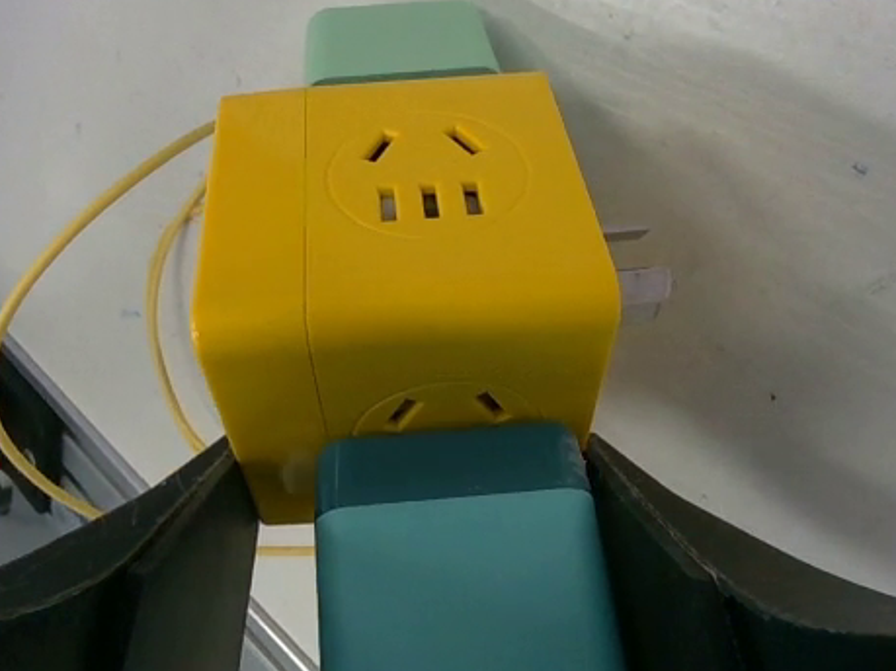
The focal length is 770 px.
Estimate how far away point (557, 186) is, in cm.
11.7
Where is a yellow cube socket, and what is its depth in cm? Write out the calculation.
Position in the image: (405, 266)
Opposite edges: (195, 331), (593, 213)
Apparent size = sqrt((593 - 195)**2 + (331 - 213)**2) = 415 px
Physical size ~ 5.9 cm
Distance from the camera = focal length * physical size / apparent size = 770 * 5.9 / 415 = 10.9 cm
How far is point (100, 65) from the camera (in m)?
0.294
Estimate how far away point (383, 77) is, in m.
0.151
